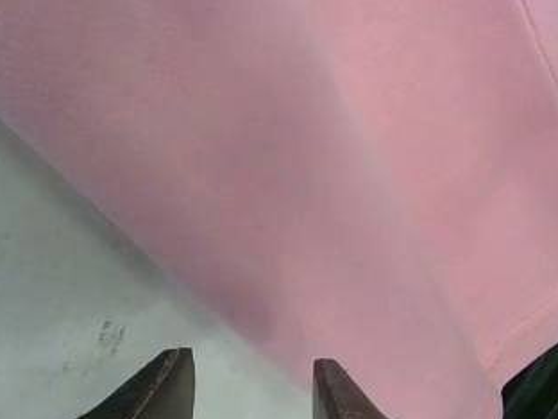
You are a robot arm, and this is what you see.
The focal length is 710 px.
Please report the distance between the lens and the spot at pixel (49, 251). Report lengths in inches. A rough figure will do. Just the number.
6
Estimate, in the real 3D scene, the distance from the spot at pixel (523, 131) to the spot at pixel (9, 172). Report lengths in inches. A rough figure will do. Just the number.
5
Estimate the distance from the camera to the spot at pixel (476, 333). Report lengths in inches. A rough figure will do. Just the number.
8
